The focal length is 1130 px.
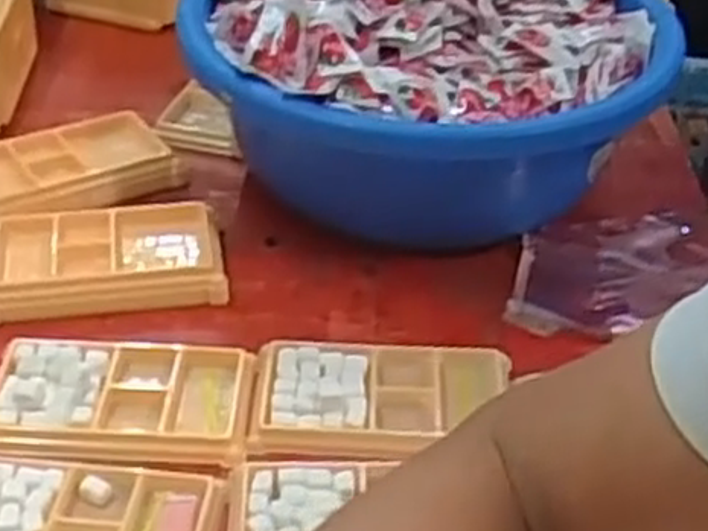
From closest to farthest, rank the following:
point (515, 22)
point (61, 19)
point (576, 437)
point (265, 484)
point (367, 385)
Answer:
point (576, 437) < point (265, 484) < point (367, 385) < point (515, 22) < point (61, 19)

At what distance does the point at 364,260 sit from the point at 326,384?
13.2 cm

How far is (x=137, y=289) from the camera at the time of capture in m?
0.66

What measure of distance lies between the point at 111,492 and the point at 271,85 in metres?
0.25

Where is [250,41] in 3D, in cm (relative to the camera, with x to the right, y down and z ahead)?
(-6.4, -13.8, 69.5)

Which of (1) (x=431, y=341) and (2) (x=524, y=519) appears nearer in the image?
(2) (x=524, y=519)

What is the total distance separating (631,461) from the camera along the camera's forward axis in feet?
1.11

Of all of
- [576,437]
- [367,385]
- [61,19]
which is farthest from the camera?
[61,19]

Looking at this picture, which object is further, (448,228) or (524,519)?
(448,228)

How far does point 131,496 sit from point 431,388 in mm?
165

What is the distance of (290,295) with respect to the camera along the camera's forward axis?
672mm

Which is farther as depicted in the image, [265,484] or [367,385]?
[367,385]

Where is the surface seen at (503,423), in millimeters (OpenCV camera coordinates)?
(50, 53, 382)

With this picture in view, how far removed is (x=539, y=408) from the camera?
1.242 feet

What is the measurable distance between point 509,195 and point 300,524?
251 mm

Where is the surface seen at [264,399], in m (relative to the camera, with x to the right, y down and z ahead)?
(-0.047, 0.070, 0.597)

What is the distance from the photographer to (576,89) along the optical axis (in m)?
0.68

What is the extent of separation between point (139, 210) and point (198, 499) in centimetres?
23.0

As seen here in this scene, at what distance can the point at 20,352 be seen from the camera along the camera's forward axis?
0.61 meters

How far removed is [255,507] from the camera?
53.6cm

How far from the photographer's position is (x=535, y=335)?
2.162 ft

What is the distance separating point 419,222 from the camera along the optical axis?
26.76 inches

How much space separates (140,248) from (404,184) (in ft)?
0.59
